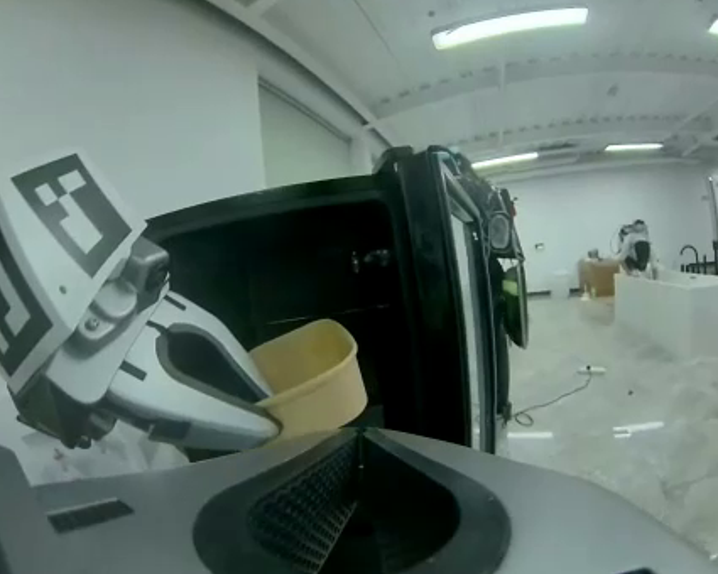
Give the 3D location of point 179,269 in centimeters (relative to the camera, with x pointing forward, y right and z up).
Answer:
(32.1, -25.3, 2.7)

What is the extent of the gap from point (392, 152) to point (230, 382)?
0.269m

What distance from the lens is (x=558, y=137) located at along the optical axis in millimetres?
2920

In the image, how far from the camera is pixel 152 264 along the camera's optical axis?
0.114m

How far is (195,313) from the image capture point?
15.3cm

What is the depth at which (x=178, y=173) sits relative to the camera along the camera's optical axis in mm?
948

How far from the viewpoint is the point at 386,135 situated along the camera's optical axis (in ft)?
9.580

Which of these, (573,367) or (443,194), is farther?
(573,367)

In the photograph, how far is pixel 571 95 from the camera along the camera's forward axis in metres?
2.128

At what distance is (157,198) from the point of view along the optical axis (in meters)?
0.869

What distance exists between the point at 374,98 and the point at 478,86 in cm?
111.4

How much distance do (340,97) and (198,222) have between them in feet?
8.687

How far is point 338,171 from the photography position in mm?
2488

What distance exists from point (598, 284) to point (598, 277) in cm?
12.3

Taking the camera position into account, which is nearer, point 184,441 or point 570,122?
point 184,441

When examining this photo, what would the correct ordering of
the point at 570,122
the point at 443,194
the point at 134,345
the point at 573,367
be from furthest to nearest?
1. the point at 570,122
2. the point at 573,367
3. the point at 443,194
4. the point at 134,345

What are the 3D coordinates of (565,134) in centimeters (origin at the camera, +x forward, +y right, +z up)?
(285.7, 304.8, 234.3)

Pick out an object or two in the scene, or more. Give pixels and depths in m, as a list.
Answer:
- fridge door [448, 309]: 0.263 m
